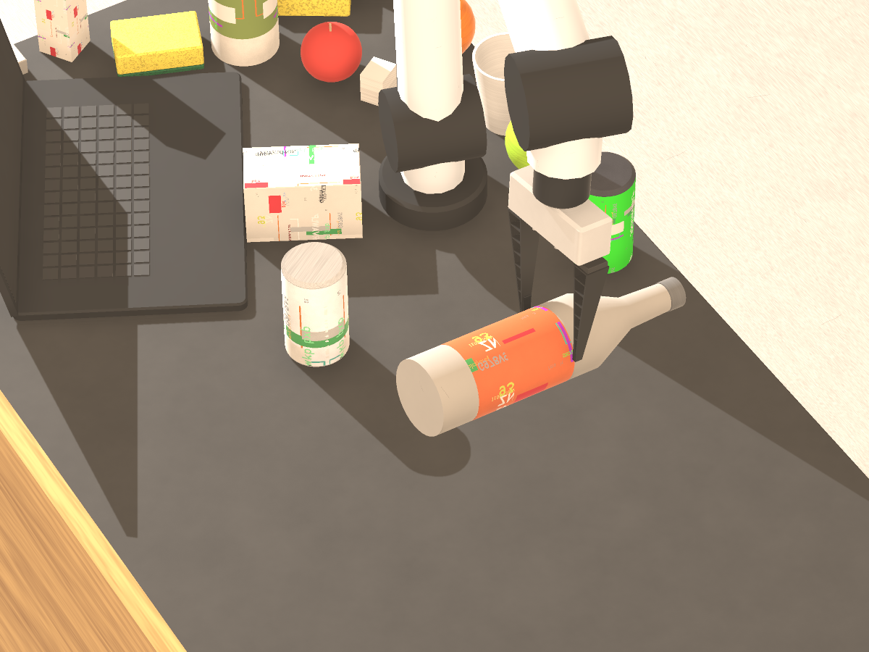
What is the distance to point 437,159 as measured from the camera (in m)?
3.919

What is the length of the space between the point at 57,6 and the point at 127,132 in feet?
0.546

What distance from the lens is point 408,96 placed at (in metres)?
3.887

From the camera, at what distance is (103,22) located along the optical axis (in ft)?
13.819

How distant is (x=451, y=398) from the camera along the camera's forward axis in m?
3.437

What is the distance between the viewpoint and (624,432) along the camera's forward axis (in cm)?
377.7

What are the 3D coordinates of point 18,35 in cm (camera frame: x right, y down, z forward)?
(-58.9, -41.2, 532.9)

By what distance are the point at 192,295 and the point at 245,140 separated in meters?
0.250

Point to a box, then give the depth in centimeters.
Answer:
[303,193], 392.0 centimeters

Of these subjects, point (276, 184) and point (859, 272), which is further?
point (859, 272)

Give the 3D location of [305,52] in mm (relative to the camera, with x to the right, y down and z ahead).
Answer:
(-140, -299, 4109)

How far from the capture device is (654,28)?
5.327 m

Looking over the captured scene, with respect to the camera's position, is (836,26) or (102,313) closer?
(102,313)

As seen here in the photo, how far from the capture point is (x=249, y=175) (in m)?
3.925

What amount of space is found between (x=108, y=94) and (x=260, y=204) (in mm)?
283

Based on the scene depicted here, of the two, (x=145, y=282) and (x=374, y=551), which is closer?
(x=374, y=551)

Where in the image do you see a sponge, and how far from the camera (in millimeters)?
(157, 44), 4136 millimeters

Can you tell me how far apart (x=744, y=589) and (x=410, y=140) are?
0.610m

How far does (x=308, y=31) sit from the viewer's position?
4122mm
